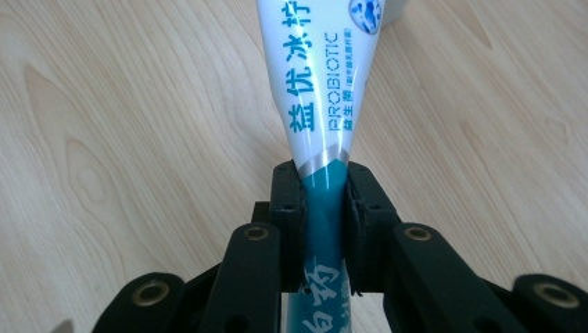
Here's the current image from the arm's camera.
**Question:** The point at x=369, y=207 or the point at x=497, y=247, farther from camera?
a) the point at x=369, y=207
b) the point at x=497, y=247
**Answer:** b

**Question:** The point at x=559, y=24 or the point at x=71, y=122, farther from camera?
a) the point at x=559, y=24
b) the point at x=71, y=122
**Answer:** a

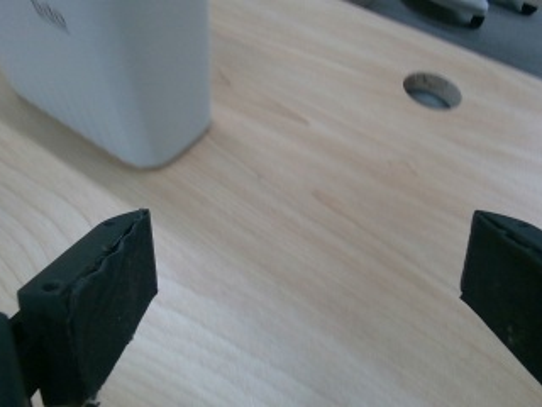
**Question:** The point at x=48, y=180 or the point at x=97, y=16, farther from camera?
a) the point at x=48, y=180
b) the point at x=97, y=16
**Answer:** a

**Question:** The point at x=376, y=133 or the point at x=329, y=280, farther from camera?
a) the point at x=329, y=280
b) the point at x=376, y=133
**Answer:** b

